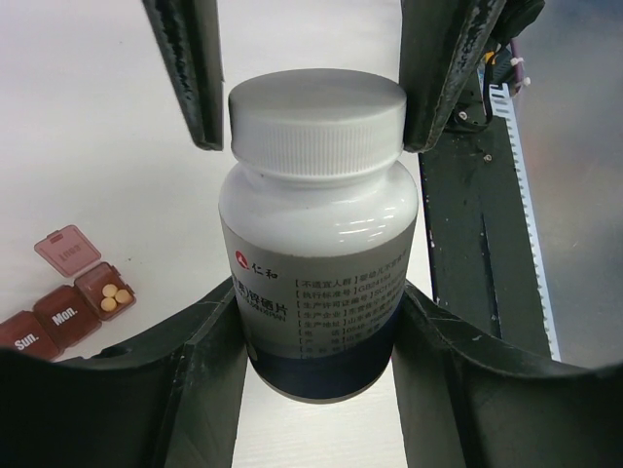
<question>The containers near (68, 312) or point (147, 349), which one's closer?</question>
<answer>Point (147, 349) is the nearer one.</answer>
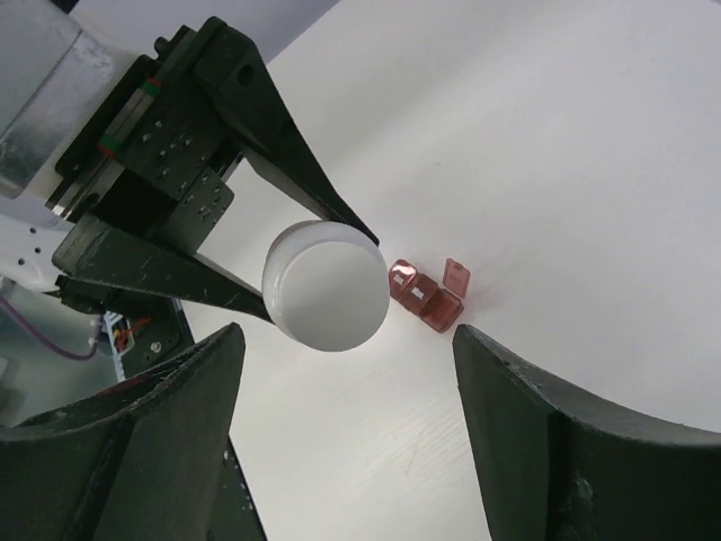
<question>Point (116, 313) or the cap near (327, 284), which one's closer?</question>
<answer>The cap near (327, 284) is the nearer one.</answer>
